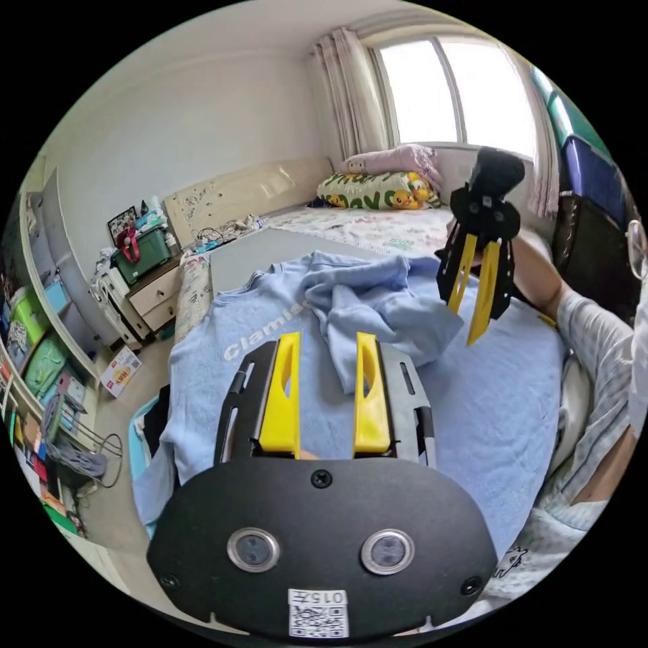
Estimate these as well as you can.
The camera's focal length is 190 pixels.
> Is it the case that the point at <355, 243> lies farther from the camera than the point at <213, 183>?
no
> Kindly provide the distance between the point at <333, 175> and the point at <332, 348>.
around 2.59 m
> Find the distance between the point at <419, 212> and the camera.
around 1.30 m
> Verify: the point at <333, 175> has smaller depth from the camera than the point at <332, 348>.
no
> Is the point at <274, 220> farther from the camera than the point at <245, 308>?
yes
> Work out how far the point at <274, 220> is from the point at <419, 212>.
around 1.56 m
